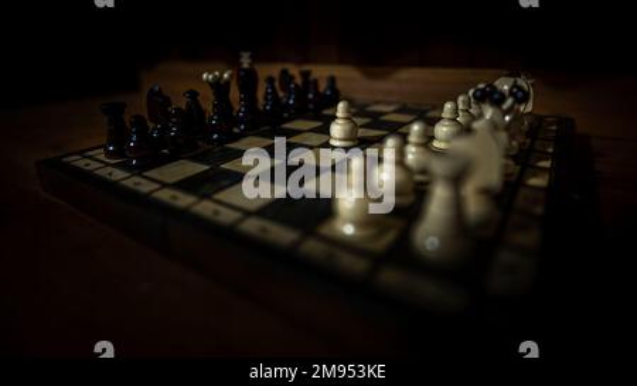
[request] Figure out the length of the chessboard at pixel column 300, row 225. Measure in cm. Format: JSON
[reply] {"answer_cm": 26.7}
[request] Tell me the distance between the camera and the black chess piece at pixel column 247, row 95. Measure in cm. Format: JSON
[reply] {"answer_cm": 43.3}
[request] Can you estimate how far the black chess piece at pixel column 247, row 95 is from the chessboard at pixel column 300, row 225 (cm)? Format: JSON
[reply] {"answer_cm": 21.6}
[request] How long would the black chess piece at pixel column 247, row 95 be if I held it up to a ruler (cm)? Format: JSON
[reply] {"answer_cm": 6.9}
